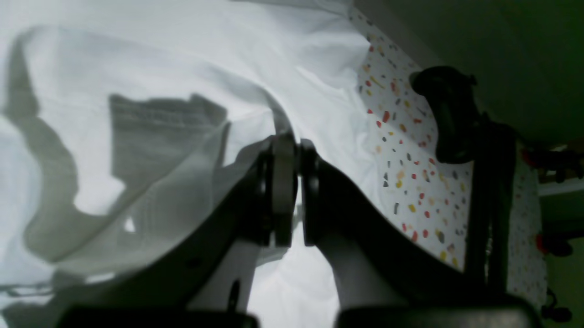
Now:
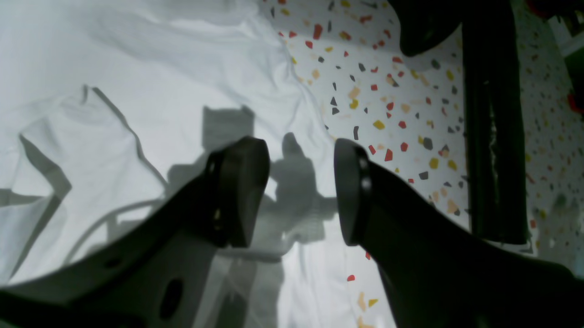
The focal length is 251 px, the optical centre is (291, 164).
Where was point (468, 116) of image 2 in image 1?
[470, 226]
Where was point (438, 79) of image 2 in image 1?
[455, 187]
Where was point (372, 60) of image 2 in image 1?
[416, 154]
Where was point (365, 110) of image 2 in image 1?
[405, 192]
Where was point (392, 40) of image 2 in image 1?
[431, 144]
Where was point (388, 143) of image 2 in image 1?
[416, 226]
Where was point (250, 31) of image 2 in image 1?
[347, 99]
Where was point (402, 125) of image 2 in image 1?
[427, 215]
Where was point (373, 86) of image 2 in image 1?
[413, 175]
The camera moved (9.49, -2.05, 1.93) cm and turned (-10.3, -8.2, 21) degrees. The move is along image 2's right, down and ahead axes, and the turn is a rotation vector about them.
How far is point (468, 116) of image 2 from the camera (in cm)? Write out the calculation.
In image 1: (470, 226)
Lens distortion: small
Corrected for the turn = (470, 226) rotated by (10.3, 8.2, -21) degrees = (533, 103)
Shift in x = 533 − 468 = 65 px
Pixels from centre = 533 − 291 = 242 px
Depth = (focal length × move right − pixels from centre × move ahead) / shift = (251 × 9.49 − 242 × 1.93) / 65 = (2381.99 − 467.06) / 65 = 1914.93 / 65 = 29.5 cm
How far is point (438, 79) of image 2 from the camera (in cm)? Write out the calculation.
In image 1: (455, 187)
Lens distortion: small
Corrected for the turn = (455, 187) rotated by (10.3, 8.2, -21) degrees = (504, 67)
Shift in x = 504 − 438 = 66 px
Pixels from centre = 504 − 291 = 213 px
Depth = (focal length × move right − pixels from centre × move ahead) / shift = (251 × 9.49 − 213 × 1.93) / 66 = (2381.99 − 411.09) / 66 = 1970.9 / 66 = 29.9 cm
